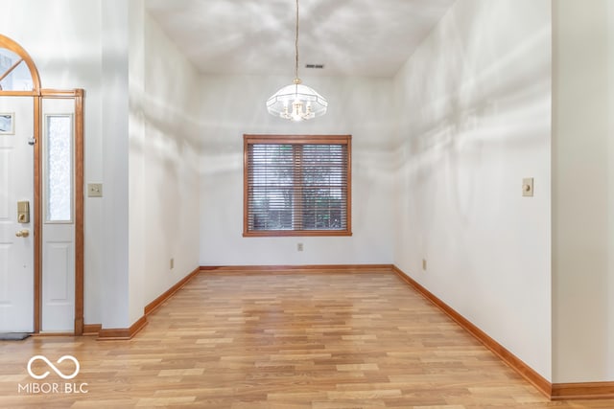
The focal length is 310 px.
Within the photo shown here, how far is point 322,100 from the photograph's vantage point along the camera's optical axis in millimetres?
2938

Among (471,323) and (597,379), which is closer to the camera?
(597,379)

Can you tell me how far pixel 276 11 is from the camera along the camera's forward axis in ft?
10.5

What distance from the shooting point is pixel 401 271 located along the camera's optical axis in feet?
15.1

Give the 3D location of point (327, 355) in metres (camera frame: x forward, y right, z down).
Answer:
(2.35, 0.16, 1.15)

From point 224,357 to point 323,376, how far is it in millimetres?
779

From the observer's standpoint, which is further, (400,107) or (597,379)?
(400,107)

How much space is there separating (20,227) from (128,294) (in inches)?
43.8

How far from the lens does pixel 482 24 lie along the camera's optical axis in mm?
2564

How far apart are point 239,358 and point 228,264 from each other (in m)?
2.73

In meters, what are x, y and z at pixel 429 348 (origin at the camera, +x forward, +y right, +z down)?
(2.48, 0.98, 1.16)

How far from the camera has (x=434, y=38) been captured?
11.4 feet

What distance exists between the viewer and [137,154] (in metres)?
2.80

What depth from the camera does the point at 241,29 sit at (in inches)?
139

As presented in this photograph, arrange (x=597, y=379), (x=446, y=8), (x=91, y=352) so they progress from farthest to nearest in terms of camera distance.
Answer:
(x=446, y=8)
(x=91, y=352)
(x=597, y=379)

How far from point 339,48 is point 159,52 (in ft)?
7.11

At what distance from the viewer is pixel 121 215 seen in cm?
264

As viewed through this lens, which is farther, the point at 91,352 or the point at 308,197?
the point at 308,197

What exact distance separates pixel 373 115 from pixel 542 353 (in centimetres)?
395

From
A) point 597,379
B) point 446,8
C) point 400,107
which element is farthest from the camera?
point 400,107

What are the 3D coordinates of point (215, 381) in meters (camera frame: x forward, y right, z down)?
(2.03, -0.60, 1.17)

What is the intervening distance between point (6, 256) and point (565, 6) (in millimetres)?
4514

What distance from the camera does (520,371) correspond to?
6.89 ft
